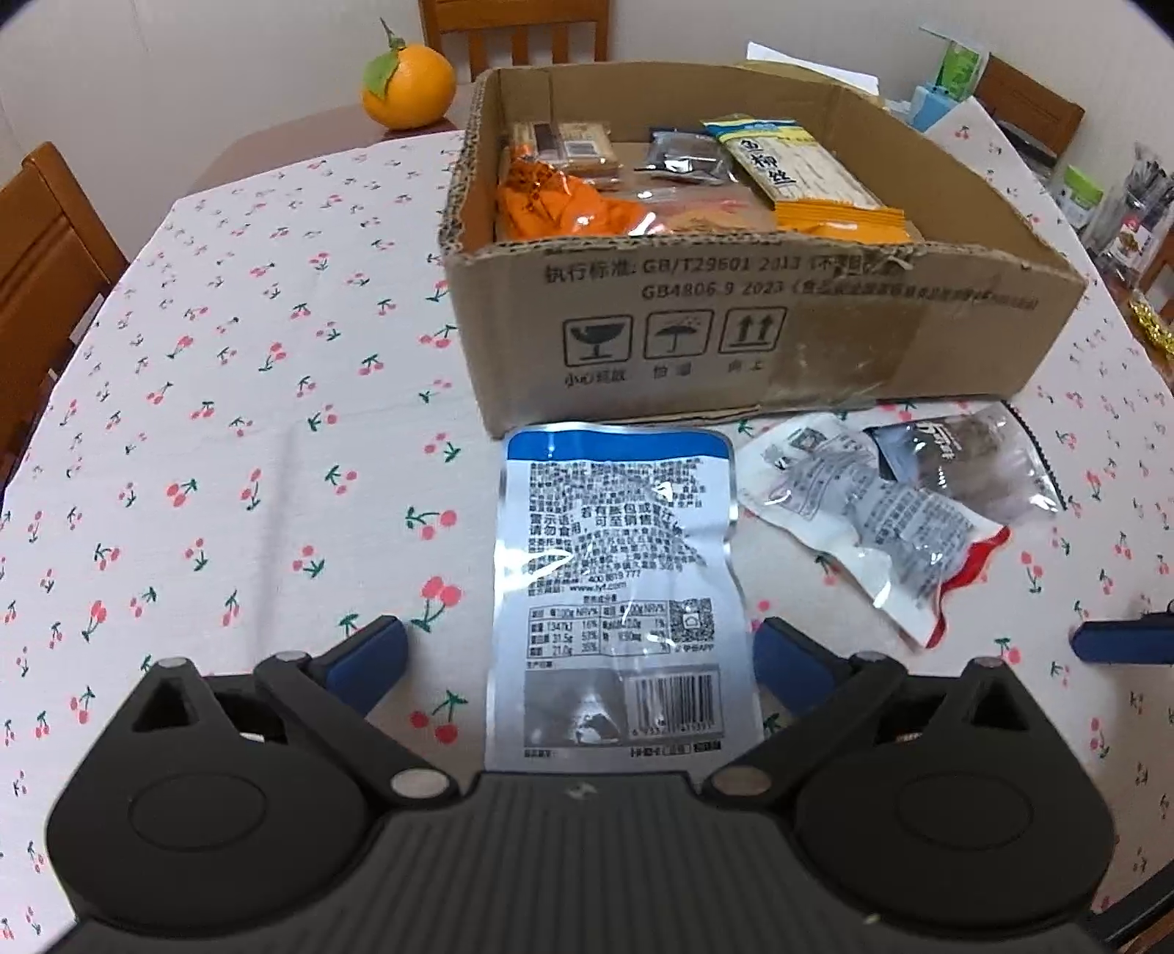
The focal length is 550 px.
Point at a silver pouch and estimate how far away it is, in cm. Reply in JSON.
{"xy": [613, 587], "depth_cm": 15.8}
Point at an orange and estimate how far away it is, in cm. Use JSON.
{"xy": [408, 84], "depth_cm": 32.4}
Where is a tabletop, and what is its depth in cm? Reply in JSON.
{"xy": [219, 410], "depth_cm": 19.8}
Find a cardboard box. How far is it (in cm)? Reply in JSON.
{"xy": [734, 330], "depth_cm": 15.5}
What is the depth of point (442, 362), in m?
0.21
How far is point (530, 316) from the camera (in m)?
0.14
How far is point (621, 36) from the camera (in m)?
0.86
